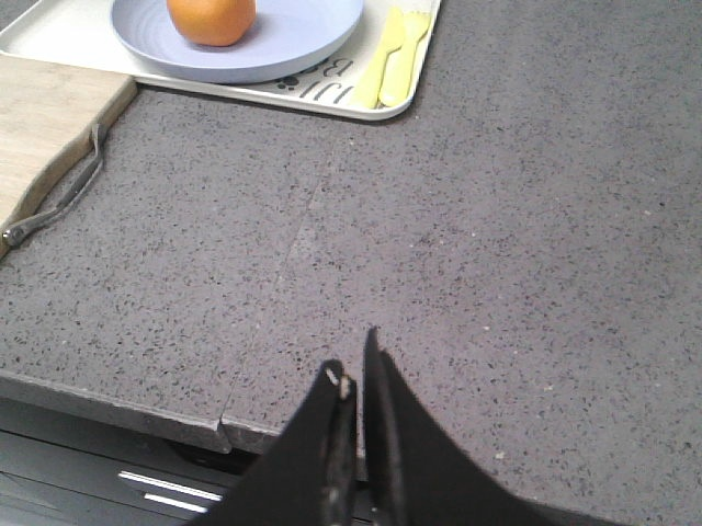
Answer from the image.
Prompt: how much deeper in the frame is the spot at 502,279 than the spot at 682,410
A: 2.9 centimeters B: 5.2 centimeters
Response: B

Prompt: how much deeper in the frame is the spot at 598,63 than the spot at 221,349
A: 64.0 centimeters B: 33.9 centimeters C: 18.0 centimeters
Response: C

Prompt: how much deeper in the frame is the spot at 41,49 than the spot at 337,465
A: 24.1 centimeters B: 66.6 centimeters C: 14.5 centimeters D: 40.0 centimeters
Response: D

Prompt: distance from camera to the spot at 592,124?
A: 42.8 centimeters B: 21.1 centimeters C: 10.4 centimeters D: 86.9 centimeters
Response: A

